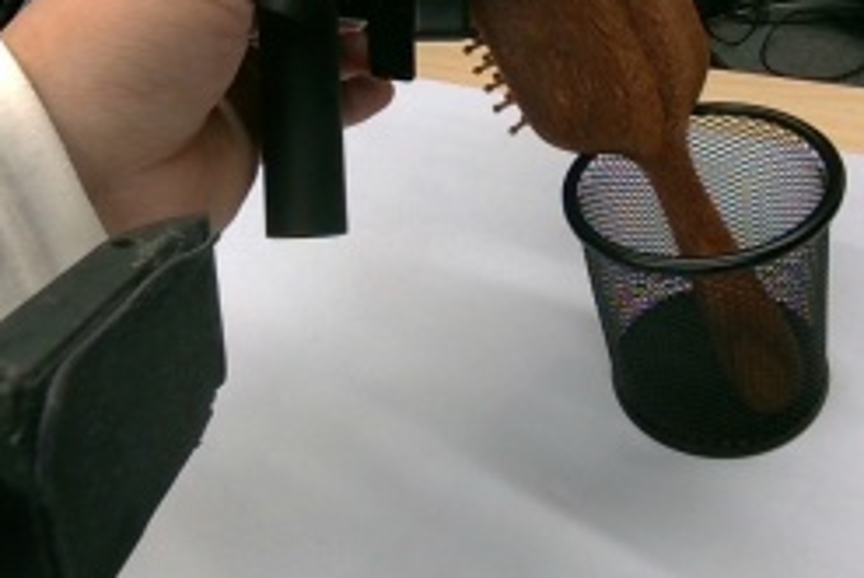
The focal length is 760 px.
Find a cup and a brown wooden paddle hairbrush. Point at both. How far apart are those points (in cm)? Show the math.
Cup: pixel (771, 166), depth ≈ 26.9 cm
Brown wooden paddle hairbrush: pixel (596, 36), depth ≈ 24.2 cm
Gap across the image ≈ 7.7 cm
Depth gap = 26.9 - 24.2 = 2.7 cm
Distance = sqrt(gap across the image^2 + depth gap^2) = sqrt(7.7^2 + 2.7^2) = 8.2 cm
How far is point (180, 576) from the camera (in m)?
0.290
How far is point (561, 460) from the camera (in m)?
0.291
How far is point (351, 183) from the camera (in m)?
0.490
